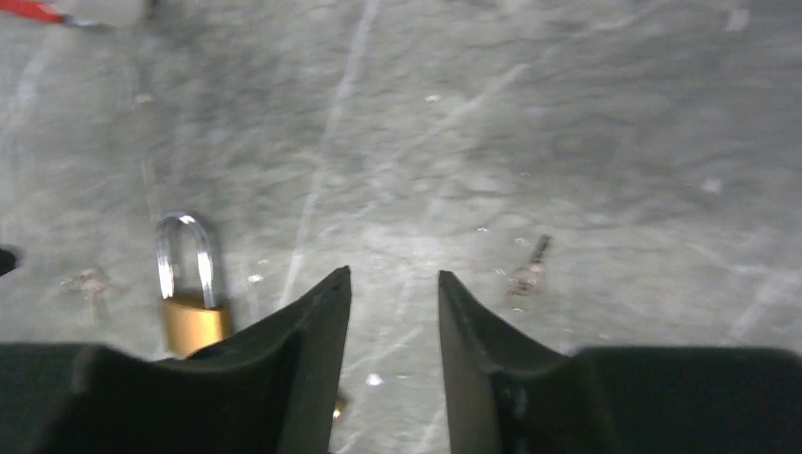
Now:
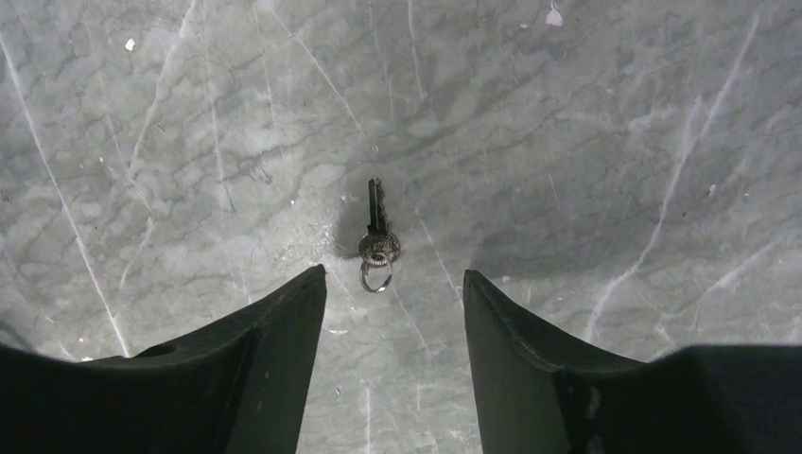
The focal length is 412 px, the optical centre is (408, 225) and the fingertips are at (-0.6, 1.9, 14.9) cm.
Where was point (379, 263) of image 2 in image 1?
[522, 292]
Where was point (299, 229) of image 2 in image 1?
[475, 248]
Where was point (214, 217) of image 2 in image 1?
[420, 217]
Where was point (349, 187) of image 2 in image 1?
[526, 235]
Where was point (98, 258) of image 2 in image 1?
[316, 212]
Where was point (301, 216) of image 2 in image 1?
[482, 240]
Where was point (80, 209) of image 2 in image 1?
[328, 176]
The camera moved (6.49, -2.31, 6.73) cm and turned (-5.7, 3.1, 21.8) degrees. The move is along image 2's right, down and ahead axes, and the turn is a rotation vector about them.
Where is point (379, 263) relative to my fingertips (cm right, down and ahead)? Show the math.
Match in image 1: (522, 292)
Lens distortion: small
Without the rotation = (522, 292) rotated by (5.7, -3.1, -21.8) degrees = (507, 209)
Disparity in x = 507 - 379 = 128 px
Pixels from centre = 507 - 408 = 99 px
Depth = (focal length * move right - pixels from centre * move ahead) / disparity = (412 * 6.49 - 99 * 6.73) / 128 = (2673.88 - 666.27) / 128 = 2007.61 / 128 = 15.7 cm
Right of the camera = (x - centre x) * depth / focal length = (379 - 408) * 15.7 / 412 = -1.1 cm
Down from the camera = (y - centre y) * depth / focal length = (263 - 225) * 15.7 / 412 = 1.4 cm
From the fingertips = (right, down, depth) - fingertips = (-1.1, 1.4, 15.7) - (-0.6, 1.9, 14.9) = (-0.5, -0.5, 0.8) cm
Between the fingers? maybe
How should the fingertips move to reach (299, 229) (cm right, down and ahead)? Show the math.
Match in image 1: (475, 248)
Lens distortion: small
Without the rotation = (475, 248) rotated by (5.7, -3.1, -21.8) degrees = (449, 186)
Disparity in x = 449 - 299 = 150 px
Pixels from centre = 449 - 408 = 41 px
Depth = (focal length * move right - pixels from centre * move ahead) / disparity = (412 * 6.49 - 41 * 6.73) / 150 = (2673.88 - 275.93) / 150 = 2397.95 / 150 = 16.0 cm
Right of the camera = (x - centre x) * depth / focal length = (299 - 408) * 16.0 / 412 = -4.2 cm
Down from the camera = (y - centre y) * depth / focal length = (229 - 225) * 16.0 / 412 = 0.2 cm
From the fingertips = (right, down, depth) - fingertips = (-4.2, 0.2, 16.0) - (-0.6, 1.9, 14.9) = (-3.6, -1.7, 1.1) cm
Between the fingers? no
